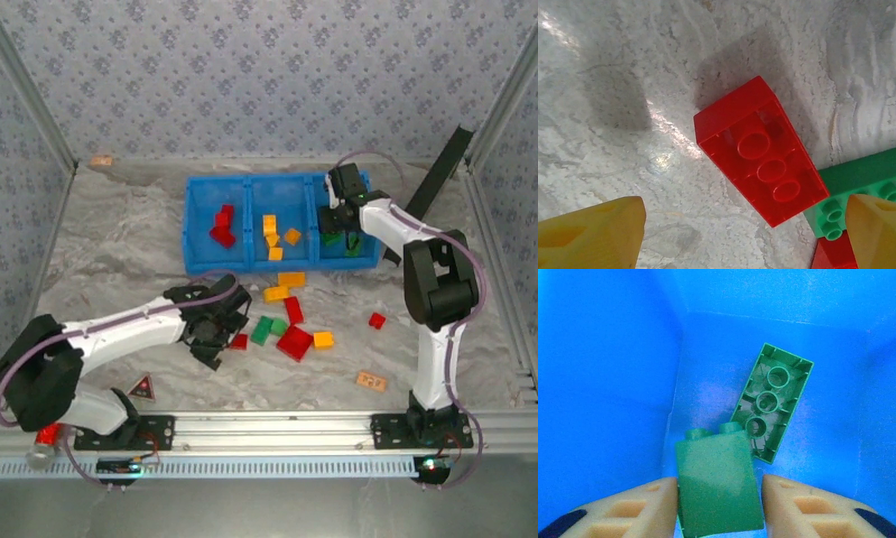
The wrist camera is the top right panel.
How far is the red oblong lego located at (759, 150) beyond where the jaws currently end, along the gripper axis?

Roughly 0.6 in.

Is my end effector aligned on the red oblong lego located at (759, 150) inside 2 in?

Yes.

